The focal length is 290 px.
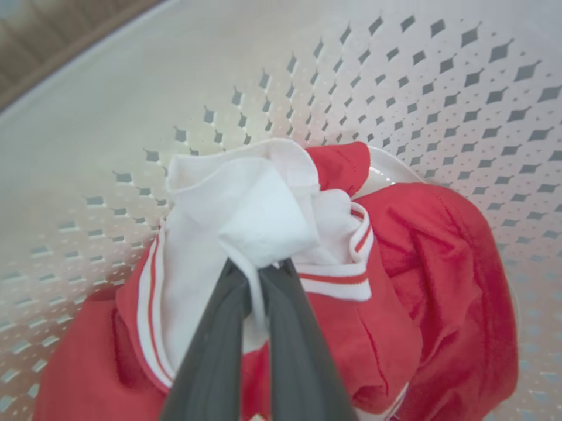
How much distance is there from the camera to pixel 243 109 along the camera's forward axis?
4.41 inches

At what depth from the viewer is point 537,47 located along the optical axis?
0.108 metres

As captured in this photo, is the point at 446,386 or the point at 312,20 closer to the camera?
the point at 312,20

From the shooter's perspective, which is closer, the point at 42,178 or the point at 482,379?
the point at 42,178

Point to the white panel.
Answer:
(255, 217)

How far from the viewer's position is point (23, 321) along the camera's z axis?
0.327ft

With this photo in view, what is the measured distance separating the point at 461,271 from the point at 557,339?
5.9 cm

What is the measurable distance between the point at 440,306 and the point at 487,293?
0.045 metres

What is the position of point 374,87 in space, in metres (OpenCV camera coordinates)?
(0.045, -0.060, 0.142)

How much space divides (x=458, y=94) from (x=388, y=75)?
3.3 cm

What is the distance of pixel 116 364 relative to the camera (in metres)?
0.113

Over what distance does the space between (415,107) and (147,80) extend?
0.431 ft

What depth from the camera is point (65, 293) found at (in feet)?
0.366

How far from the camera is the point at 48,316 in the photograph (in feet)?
0.363

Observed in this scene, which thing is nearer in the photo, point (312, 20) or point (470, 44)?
point (312, 20)

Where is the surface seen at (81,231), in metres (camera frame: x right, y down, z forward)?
(-0.072, 0.007, 0.096)

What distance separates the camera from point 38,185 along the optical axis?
0.228 feet

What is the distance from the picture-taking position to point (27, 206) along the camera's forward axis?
7.1 cm
